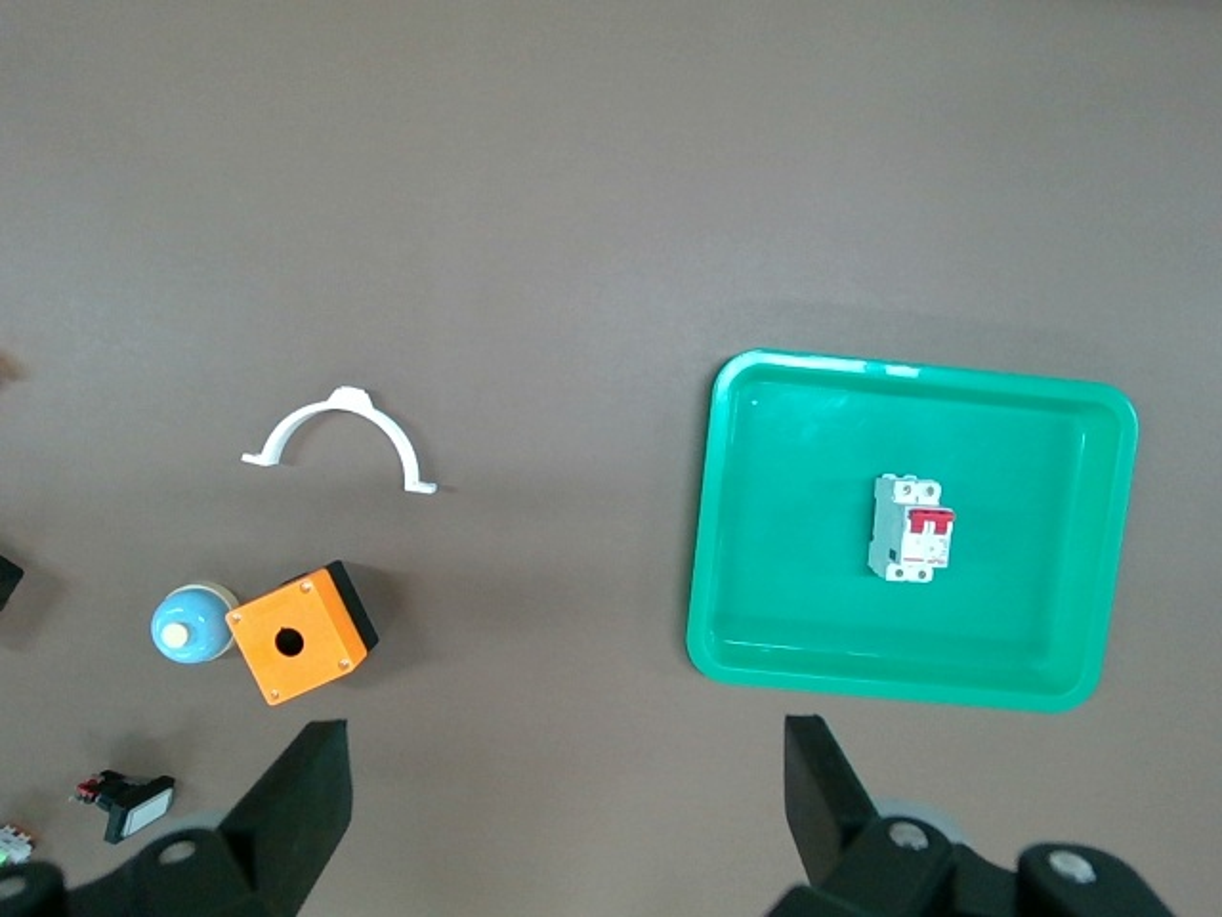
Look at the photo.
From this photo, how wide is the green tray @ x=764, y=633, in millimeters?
It measures about 326 mm.
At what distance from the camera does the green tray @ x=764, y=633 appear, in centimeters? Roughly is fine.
I'd estimate 61 cm.
